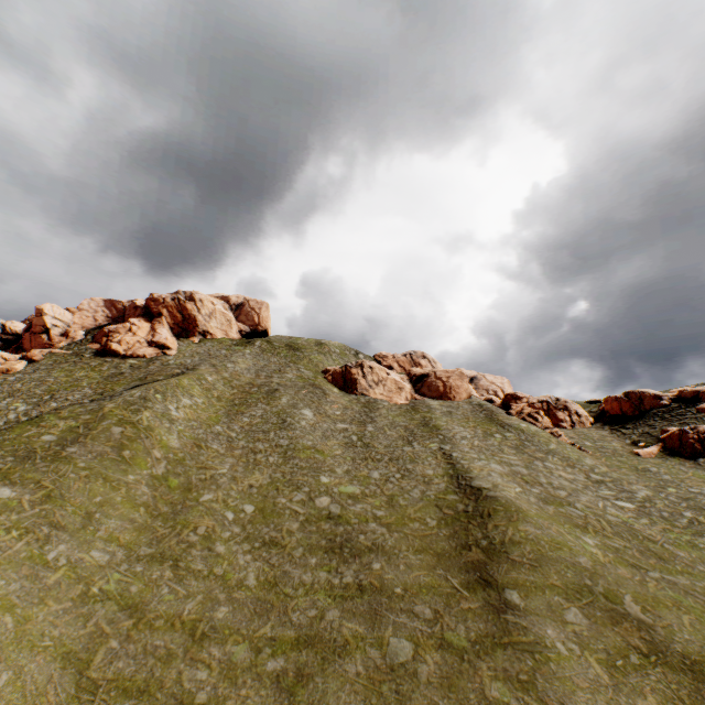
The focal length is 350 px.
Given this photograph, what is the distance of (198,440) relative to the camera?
114 feet

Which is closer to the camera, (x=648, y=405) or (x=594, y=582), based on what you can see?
(x=594, y=582)

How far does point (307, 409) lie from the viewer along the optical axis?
46.5 meters

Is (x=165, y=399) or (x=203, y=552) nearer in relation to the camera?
(x=203, y=552)

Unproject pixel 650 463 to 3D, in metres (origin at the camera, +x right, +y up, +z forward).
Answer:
(32.07, -11.91, 37.94)

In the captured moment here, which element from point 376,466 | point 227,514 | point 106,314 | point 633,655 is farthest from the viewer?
point 106,314

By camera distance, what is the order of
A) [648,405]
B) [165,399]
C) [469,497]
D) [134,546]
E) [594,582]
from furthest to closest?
[648,405], [165,399], [469,497], [134,546], [594,582]

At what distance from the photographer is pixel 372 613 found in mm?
17875

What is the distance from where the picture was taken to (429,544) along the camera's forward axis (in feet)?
75.0

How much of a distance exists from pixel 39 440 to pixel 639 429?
6682 cm

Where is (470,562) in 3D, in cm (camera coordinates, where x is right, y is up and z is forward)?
(697, -1235, 2075)

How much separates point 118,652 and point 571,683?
61.9 ft

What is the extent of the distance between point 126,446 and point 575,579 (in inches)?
1295

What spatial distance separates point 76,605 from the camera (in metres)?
16.7

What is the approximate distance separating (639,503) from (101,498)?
41.1 metres

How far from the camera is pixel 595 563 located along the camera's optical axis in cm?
2041

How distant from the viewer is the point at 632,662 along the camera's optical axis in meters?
15.0

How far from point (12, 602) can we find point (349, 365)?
164 feet

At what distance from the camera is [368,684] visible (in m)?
14.4

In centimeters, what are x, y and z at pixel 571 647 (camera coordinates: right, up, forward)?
(966, -1302, 1557)

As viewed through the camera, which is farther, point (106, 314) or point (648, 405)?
point (106, 314)

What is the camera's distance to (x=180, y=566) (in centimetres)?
2053

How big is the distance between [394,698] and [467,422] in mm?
34227
